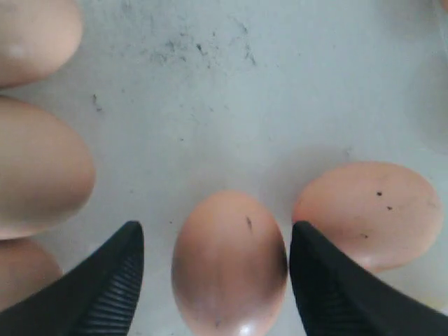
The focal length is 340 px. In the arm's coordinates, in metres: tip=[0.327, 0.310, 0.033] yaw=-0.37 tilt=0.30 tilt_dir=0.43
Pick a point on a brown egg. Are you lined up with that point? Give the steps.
Brown egg: at (229, 274)
Spot straight below the gripper: (221, 244)
Gap right in the image ≈ -0.001 m
Gap up in the image ≈ -0.003 m
Image right, in the arm's axes = (cos(yaw), sin(yaw)) = (cos(-0.37), sin(-0.37)) = (0.932, -0.362)
Image up, in the arm's axes = (-sin(yaw), cos(yaw)) = (0.362, 0.932)
Move = gap right × image right + gap up × image up = -0.001 × (0.932, -0.362) + (-0.003) × (0.362, 0.932) = (-0.002, -0.002) m
New position = tip + move = (0.327, 0.310) + (-0.002, -0.002) = (0.325, 0.308) m
Distance to move = √((-0.002)² + (-0.002)²) = 0.003 m
Lined up (within 0.02 m)? 0.003 < 0.02, so yes
